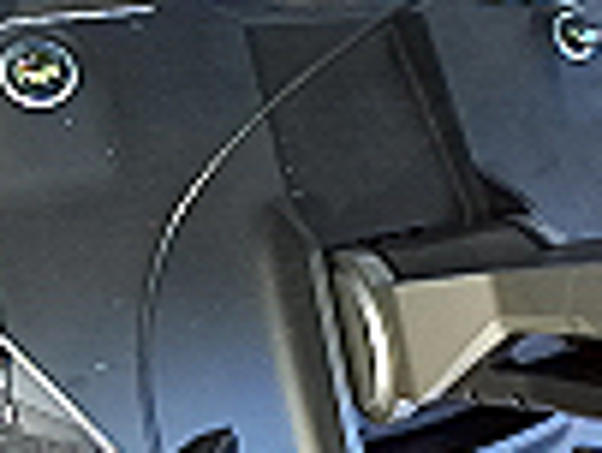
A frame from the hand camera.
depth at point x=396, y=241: 16 inches.
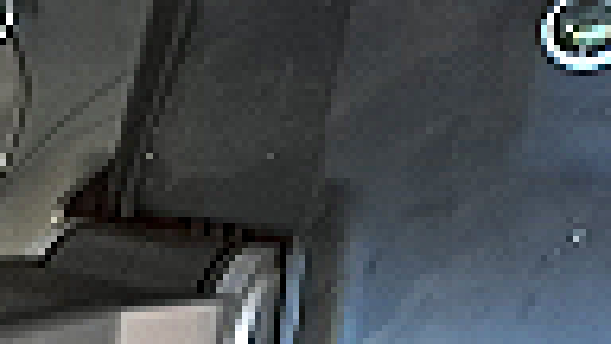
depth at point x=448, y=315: 15 inches.
